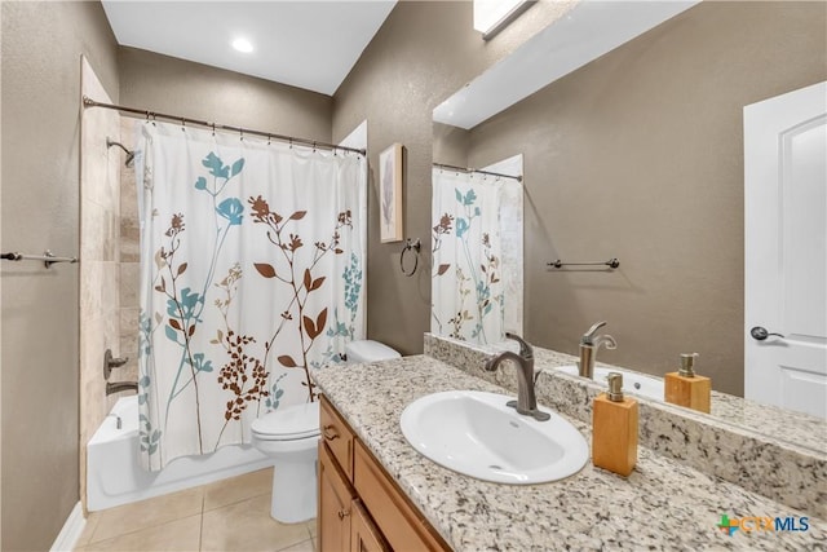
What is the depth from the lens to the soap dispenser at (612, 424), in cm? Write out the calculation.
Opposite edges: (616, 372), (614, 473)
Physical span parallel to the image plane ~ 19.2 cm
Span in pixels = sqrt((616 - 614)**2 + (473 - 372)**2) = 101 px
Focal length ~ 350 px
Distance = focal length * physical span / span in pixels = 350 * 19.2 / 101 = 66.5 cm
